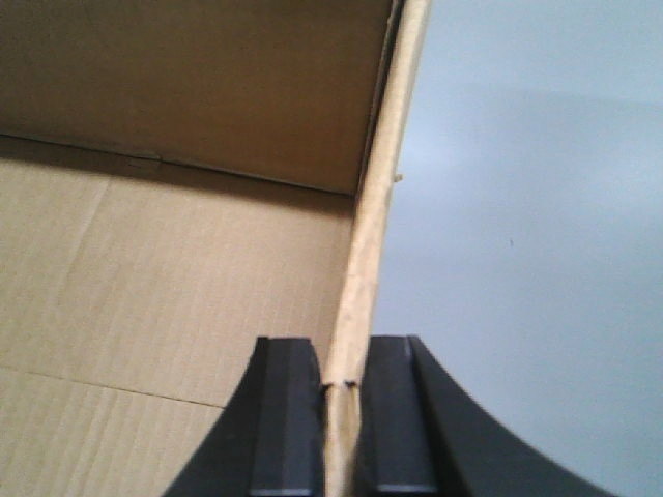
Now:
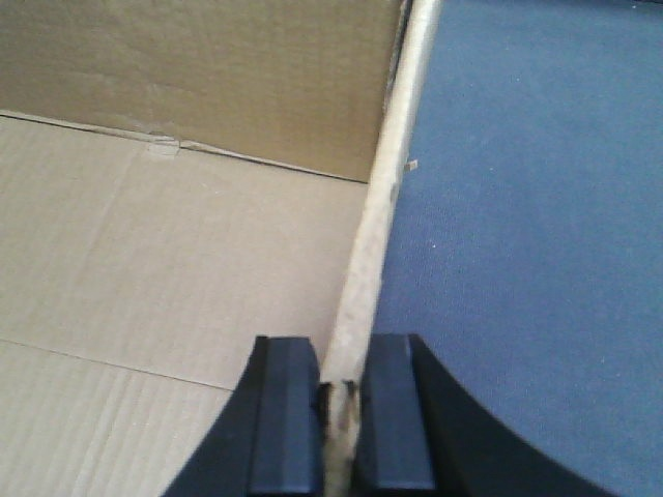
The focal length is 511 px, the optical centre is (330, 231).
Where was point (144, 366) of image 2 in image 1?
[129, 387]
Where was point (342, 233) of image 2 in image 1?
[328, 246]
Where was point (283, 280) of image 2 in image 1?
[270, 295]
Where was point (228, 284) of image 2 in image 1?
[214, 300]
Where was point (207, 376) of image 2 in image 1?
[195, 396]
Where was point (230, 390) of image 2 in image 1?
[219, 411]
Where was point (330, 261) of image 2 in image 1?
[317, 274]
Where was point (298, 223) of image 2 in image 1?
[284, 236]
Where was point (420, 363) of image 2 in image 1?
on the gripper
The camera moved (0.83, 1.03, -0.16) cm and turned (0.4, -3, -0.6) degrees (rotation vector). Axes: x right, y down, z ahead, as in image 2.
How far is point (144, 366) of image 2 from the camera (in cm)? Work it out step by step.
Same point in image 1: (129, 387)
Lens distortion: small
With the camera's turn undone = (129, 387) rotated by (-0.4, 3, 0.6) degrees = (157, 386)
Parallax in y = 386 - 366 = 20 px
Pixels from centre = 386 - 231 = 155 px
Depth = (focal length * move down - pixels from centre * move ahead) / parallax = (511 * 1.03 - 155 * (-0.16)) / 20 = (526.33 - (-24.8)) / 20 = 551.13 / 20 = 27.6 cm
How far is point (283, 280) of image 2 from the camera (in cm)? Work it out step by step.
Same point in image 1: (270, 295)
Lens distortion: small
With the camera's turn undone = (270, 295) rotated by (-0.4, 3, 0.6) degrees = (296, 298)
Parallax in y = 298 - 280 = 18 px
Pixels from centre = 298 - 231 = 67 px
Depth = (focal length * move down - pixels from centre * move ahead) / parallax = (511 * 1.03 - 67 * (-0.16)) / 18 = (526.33 - (-10.72)) / 18 = 537.05 / 18 = 29.8 cm
